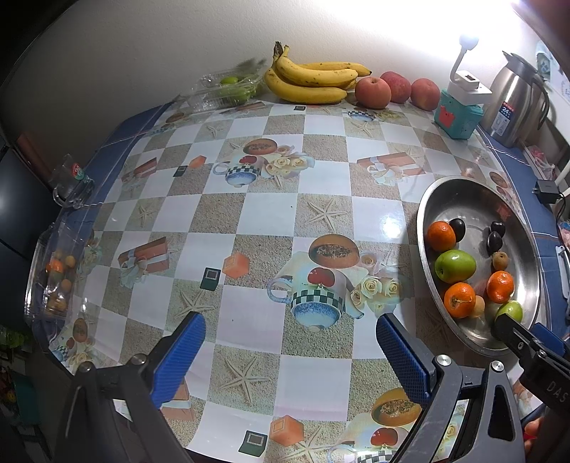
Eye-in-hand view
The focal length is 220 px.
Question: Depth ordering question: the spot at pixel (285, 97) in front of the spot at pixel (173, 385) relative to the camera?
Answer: no

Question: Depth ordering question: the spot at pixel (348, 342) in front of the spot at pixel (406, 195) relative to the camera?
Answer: yes

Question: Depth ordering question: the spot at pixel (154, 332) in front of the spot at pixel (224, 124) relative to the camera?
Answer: yes

